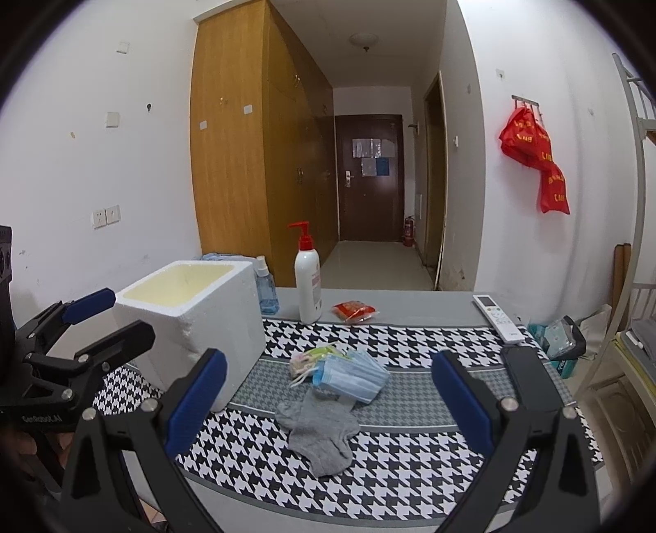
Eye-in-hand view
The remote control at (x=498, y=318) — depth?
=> I'd say 42.1 cm.
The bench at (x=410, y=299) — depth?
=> I'd say 56.1 cm.
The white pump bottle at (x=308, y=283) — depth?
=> I'd say 46.1 cm.
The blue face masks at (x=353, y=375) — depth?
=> I'd say 29.5 cm.
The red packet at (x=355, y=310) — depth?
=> I'd say 48.3 cm.
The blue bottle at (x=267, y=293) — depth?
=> I'd say 52.4 cm.
